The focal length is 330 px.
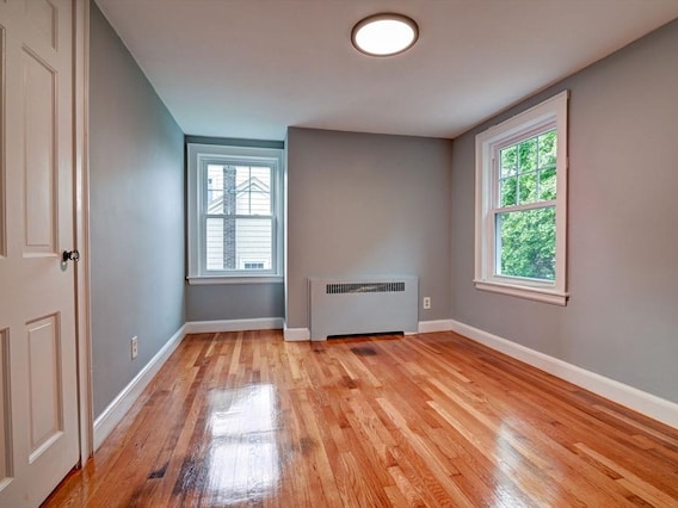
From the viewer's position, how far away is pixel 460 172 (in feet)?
11.9

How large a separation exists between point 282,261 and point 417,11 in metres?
2.84

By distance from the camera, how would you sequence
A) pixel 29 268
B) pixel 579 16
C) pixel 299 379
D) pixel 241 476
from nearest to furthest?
pixel 29 268 → pixel 241 476 → pixel 579 16 → pixel 299 379

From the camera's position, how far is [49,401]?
51.2 inches

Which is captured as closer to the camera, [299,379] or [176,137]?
[299,379]

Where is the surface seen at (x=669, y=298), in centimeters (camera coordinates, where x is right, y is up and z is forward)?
(181, -25, 175)

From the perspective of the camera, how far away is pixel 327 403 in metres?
2.05

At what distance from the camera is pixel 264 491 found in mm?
1311

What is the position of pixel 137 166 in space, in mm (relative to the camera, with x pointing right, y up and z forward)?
(-1346, 587, 2236)

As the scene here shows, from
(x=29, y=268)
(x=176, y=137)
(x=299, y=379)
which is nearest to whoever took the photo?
(x=29, y=268)

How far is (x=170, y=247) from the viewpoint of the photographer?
3093 millimetres

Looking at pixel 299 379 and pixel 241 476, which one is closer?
pixel 241 476

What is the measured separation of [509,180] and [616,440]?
2179mm

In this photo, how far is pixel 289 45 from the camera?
1996 millimetres

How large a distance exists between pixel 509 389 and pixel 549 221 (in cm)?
134

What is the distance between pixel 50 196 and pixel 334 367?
6.86ft

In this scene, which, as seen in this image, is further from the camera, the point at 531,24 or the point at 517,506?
the point at 531,24

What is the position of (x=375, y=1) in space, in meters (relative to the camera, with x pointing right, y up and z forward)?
(0.18, 1.25, 1.63)

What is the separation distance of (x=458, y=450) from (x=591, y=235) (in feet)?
5.47

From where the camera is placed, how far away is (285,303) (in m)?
3.52

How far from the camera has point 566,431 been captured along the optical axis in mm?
1702

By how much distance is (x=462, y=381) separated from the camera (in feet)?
7.76

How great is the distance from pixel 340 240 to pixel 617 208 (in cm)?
232
